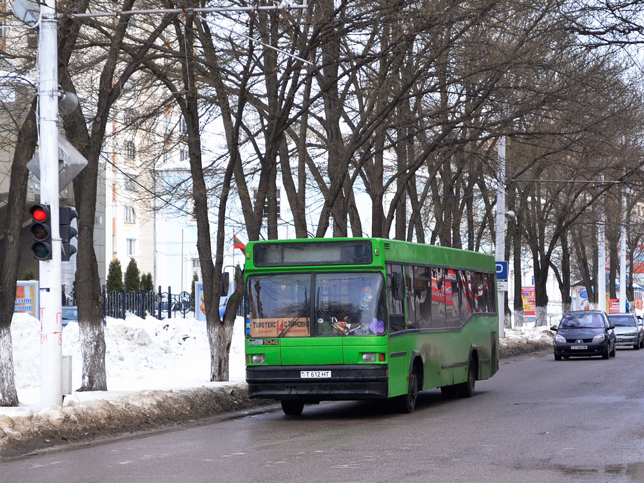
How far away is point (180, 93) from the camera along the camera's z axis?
17651mm

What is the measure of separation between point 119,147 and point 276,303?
10577 mm

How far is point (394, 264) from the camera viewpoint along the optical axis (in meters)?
16.1

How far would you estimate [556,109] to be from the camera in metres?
22.6

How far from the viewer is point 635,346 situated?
40264 mm

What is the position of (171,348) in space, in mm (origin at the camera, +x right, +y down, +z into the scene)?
(-4439, 3149, 29885)

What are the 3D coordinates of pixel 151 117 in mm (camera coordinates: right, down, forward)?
(-3685, -2670, 21907)

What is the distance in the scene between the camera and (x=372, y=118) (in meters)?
22.5

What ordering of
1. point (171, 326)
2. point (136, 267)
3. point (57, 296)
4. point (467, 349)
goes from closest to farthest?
point (57, 296), point (467, 349), point (171, 326), point (136, 267)

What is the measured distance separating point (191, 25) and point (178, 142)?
309 cm

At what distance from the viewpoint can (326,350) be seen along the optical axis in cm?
1544

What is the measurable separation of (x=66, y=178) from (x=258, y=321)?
3679mm

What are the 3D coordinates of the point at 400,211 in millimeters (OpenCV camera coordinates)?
(2404, -914, 31365)

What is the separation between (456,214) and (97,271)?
19928 millimetres

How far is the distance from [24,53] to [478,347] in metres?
10.4

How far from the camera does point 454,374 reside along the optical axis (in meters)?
19.0

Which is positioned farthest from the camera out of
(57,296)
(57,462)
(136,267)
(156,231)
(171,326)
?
(156,231)

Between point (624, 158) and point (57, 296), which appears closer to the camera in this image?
point (57, 296)

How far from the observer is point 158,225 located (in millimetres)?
76959

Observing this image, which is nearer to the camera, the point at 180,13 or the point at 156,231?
the point at 180,13

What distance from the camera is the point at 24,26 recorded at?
57.0 feet

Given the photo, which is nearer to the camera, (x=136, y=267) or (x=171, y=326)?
(x=171, y=326)

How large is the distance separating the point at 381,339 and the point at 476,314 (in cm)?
584
